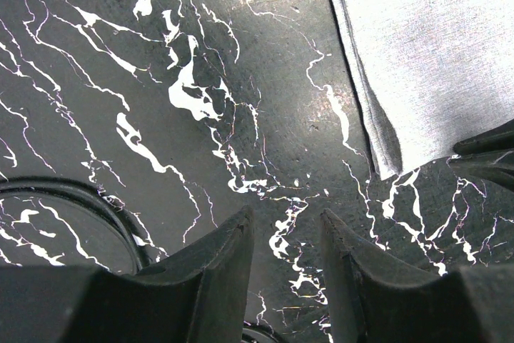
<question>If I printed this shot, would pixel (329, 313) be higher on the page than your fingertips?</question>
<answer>no</answer>
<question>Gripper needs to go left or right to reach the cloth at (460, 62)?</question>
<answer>right</answer>
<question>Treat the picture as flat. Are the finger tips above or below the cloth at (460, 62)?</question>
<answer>below</answer>
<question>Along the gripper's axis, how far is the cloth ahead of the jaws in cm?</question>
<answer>13.2</answer>
